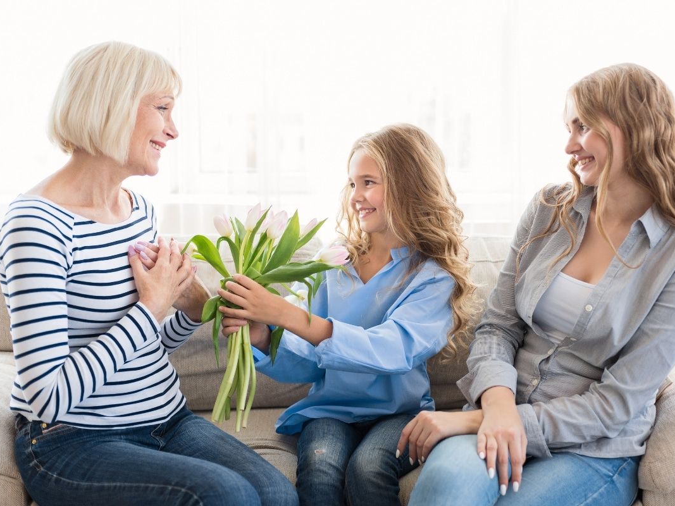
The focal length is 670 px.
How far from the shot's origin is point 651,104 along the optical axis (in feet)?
4.85

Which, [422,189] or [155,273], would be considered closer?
[155,273]

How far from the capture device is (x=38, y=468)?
1400 millimetres

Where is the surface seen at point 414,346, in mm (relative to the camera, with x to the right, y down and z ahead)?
(191, 234, 1666)

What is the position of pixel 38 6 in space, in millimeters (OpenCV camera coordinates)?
(-1158, -958, 2625)

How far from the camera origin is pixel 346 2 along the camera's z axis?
2.63m

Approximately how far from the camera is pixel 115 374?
4.79 feet

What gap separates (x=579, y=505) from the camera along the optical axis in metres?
1.39

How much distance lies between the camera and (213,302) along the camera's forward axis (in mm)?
1519

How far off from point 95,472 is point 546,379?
1.02 m

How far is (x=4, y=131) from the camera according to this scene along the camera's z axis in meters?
2.70

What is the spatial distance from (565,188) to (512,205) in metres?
0.96

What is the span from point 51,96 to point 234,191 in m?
0.83

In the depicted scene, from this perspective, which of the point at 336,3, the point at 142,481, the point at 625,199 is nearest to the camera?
the point at 142,481

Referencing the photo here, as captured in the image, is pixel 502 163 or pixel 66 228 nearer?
pixel 66 228

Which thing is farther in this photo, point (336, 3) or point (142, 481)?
point (336, 3)

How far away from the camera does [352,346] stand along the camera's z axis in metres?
1.60

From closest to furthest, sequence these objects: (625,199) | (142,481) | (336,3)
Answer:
(142,481) < (625,199) < (336,3)

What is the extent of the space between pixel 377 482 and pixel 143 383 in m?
0.57

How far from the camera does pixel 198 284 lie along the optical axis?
5.50 ft

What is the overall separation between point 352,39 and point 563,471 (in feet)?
6.02

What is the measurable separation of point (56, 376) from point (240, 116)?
1.58 meters

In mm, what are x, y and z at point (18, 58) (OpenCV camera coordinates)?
(-1247, -761, 2650)
